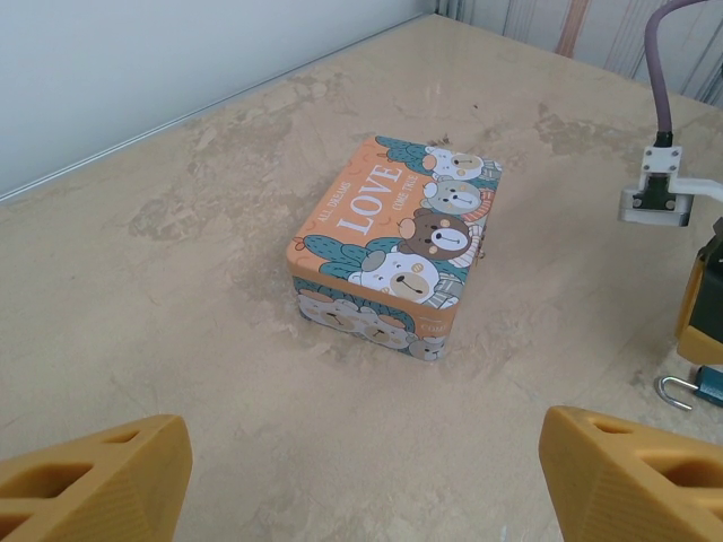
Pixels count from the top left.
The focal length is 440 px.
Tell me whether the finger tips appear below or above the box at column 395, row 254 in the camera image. The finger tips appear below the box at column 395, row 254 in the camera image.
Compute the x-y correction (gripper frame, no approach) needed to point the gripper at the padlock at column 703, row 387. Go 9.6 in right and 5.6 in down.
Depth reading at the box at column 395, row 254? Depth: 12.6 in.
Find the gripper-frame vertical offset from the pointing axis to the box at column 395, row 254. It's 2.3 in down.
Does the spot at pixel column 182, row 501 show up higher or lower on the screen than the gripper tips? The spot at pixel column 182, row 501 is lower in the image.
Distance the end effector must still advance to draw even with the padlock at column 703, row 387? Something like 7.1 in.
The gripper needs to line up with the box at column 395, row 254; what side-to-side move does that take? About 0.9 in right.
